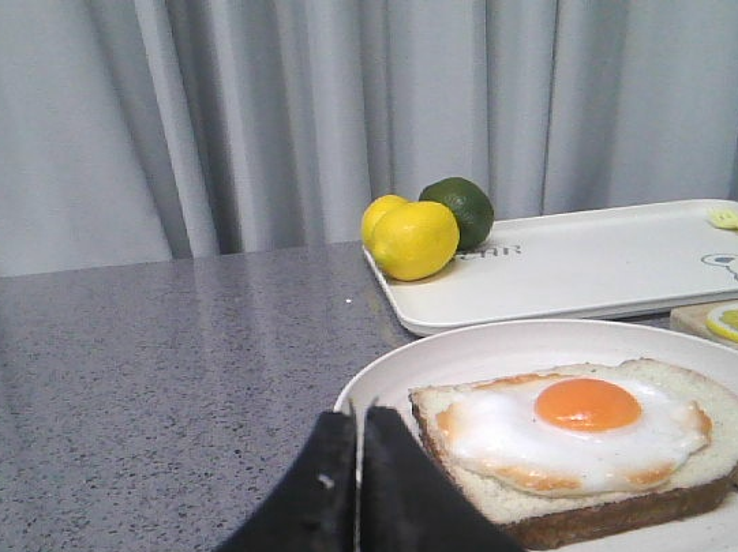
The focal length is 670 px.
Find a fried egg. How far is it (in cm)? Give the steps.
Location: (579, 421)
Opposite edges: (445, 435), (708, 435)
Size in the image = 708 - 445 = 263 px
Actual size ≈ 10.2 cm
Depth = focal length · actual size / size in the image = 670 · 10.2 / 263 = 26.0 cm
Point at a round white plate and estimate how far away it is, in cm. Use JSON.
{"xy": [394, 375], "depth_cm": 34.5}
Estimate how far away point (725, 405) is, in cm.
28.8
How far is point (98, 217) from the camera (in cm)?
68.7
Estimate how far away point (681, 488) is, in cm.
23.9
